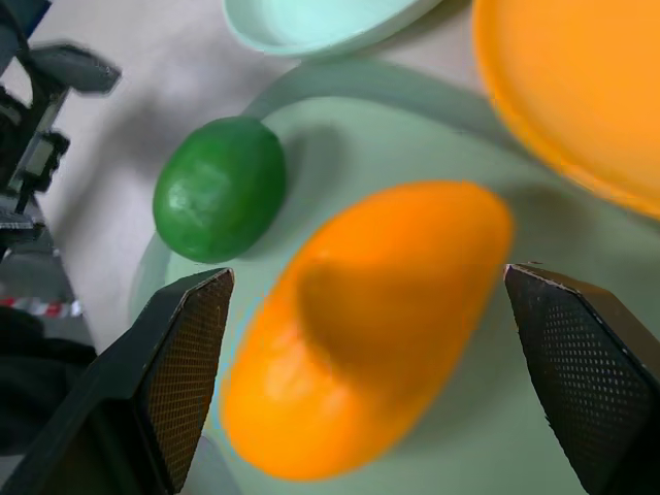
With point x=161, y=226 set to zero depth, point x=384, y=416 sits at -7 centimeters.
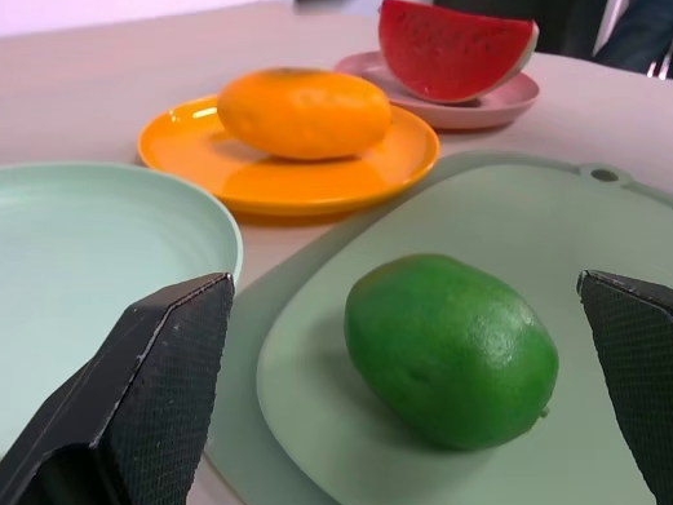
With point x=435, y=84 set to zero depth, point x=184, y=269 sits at -18 centimeters.
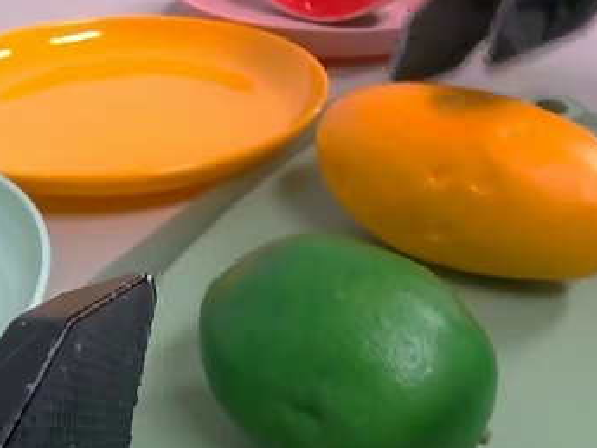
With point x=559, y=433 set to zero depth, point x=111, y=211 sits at 9 centimeters.
